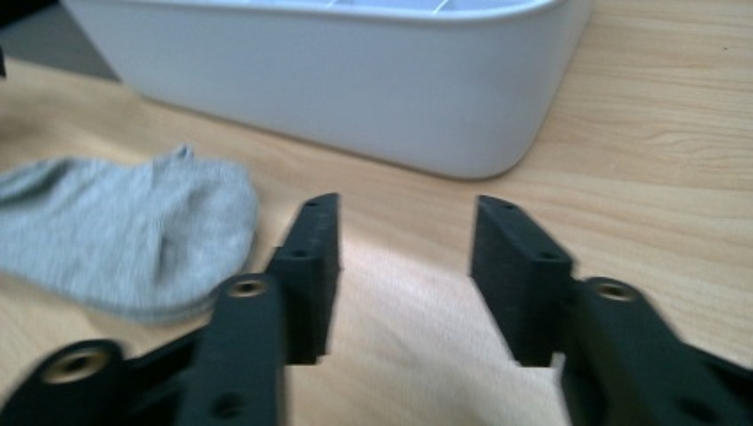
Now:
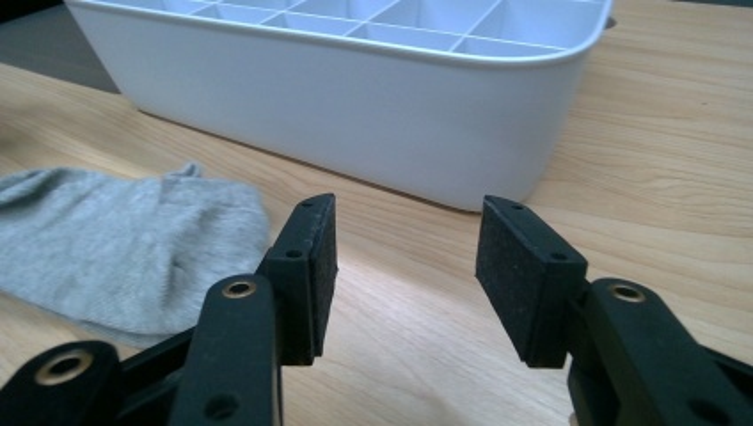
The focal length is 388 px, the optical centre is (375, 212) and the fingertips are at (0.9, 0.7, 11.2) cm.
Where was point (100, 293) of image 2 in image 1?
[100, 273]
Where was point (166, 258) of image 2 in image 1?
[156, 236]
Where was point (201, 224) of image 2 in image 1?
[191, 203]
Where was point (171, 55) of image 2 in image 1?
[162, 39]
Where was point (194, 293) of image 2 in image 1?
[185, 269]
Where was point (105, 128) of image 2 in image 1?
[110, 117]
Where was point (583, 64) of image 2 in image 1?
[579, 13]
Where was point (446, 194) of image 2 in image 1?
[438, 162]
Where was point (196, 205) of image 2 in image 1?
[186, 184]
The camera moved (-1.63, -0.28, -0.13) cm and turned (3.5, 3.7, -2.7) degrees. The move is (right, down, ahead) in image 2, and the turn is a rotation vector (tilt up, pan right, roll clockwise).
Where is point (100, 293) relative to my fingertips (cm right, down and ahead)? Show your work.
In image 1: (100, 273)
Lens distortion: small
Without the rotation = (100, 273) rotated by (-3.5, -3.7, 2.7) degrees = (54, 287)
Parallax in x = 54 − 100 = -46 px
Pixels from centre = 54 − 375 = -321 px
Depth = (focal length × move right − pixels from centre × move ahead) ÷ parallax = (388 × (-1.63) − (-321) × (-0.13)) ÷ (-46) = (-632.44 − 41.73) ÷ (-46) = -674.17 ÷ (-46) = 14.7 cm
Right of the camera ≈ -10.6 cm
Down from the camera ≈ 3.1 cm
Offset = (right, down, depth) − fingertips = (-10.6, 3.1, 14.7) − (0.9, 0.7, 11.2) = (-11.5, 2.4, 3.5) cm
Would the fingertips close on that exact spot? no
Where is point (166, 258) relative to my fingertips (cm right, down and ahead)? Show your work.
In image 1: (156, 236)
Lens distortion: small
Without the rotation = (156, 236) rotated by (-3.5, -3.7, 2.7) degrees = (119, 250)
Parallax in x = 119 − 166 = -47 px
Pixels from centre = 119 − 375 = -256 px
Depth = (focal length × move right − pixels from centre × move ahead) ÷ parallax = (388 × (-1.63) − (-256) × (-0.13)) ÷ (-47) = (-632.44 − 33.28) ÷ (-47) = -665.72 ÷ (-47) = 14.2 cm
Right of the camera = (x − centre x) × depth ÷ focal length = (166 − 375) × 14.2 ÷ 388 = -7.6 cm
Down from the camera = (y − centre y) × depth ÷ focal length = (258 − 212) × 14.2 ÷ 388 = 1.7 cm
Offset = (right, down, depth) − fingertips = (-7.6, 1.7, 14.2) − (0.9, 0.7, 11.2) = (-8.5, 1.0, 3.0) cm
Would the fingertips close on that exact spot? no
